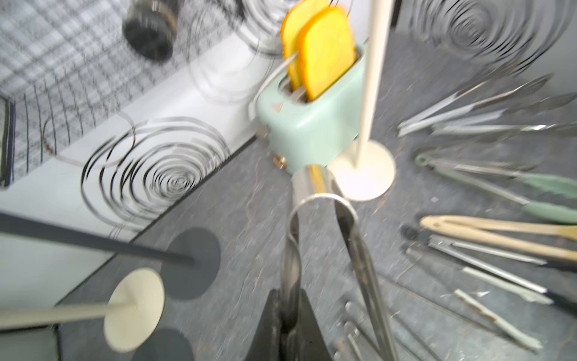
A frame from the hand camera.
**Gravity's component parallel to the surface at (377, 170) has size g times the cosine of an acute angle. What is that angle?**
89 deg

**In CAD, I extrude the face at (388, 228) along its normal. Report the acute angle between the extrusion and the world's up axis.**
0 deg

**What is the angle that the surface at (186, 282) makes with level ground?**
1 deg

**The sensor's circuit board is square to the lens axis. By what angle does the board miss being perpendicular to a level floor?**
61 deg

